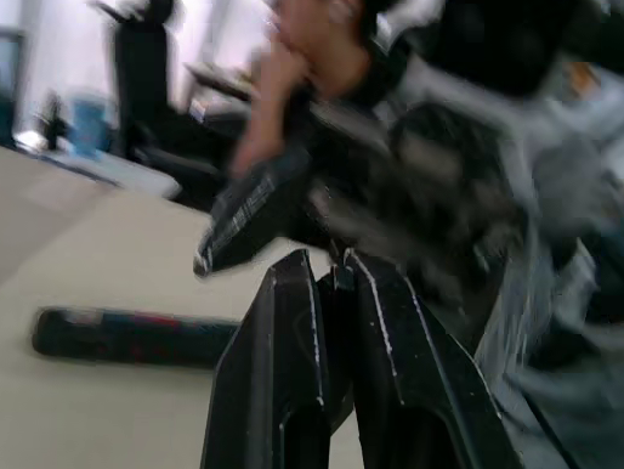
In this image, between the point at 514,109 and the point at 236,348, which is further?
the point at 514,109

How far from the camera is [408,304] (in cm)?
7.4

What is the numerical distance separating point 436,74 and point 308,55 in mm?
52

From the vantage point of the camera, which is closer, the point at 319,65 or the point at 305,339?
the point at 305,339

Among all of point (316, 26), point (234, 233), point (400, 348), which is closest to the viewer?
point (400, 348)

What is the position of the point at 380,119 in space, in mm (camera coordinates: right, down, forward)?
(22, -38, 158)

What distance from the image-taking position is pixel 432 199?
5.74 inches

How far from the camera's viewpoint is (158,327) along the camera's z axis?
0.354 meters

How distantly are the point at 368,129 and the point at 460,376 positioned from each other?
107 millimetres

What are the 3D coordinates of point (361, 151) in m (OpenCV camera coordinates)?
(0.016, -0.027, 0.158)

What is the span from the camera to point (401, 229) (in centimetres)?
15.2

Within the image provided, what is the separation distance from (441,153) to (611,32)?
56 mm

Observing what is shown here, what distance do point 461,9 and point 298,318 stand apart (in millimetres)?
119

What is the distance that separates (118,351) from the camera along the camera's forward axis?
0.343m

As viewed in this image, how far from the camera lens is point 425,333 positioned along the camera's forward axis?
2.71 inches

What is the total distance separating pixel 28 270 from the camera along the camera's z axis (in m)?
0.425

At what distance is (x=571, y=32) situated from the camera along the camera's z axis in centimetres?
13.4

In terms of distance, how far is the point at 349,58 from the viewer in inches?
6.97

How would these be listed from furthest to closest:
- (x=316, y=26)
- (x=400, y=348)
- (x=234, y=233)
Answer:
(x=316, y=26) → (x=234, y=233) → (x=400, y=348)

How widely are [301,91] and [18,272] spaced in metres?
0.360

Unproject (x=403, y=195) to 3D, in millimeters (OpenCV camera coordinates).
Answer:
(28, -12, 150)
